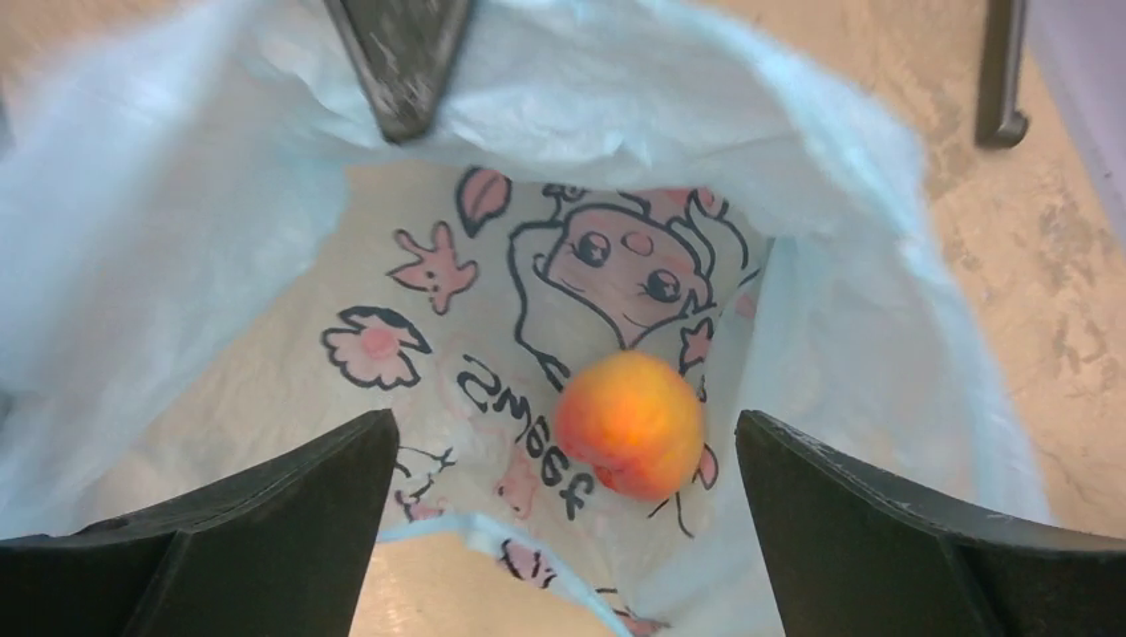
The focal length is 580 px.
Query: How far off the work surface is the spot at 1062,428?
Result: 0mm
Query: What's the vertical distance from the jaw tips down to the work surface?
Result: 224mm
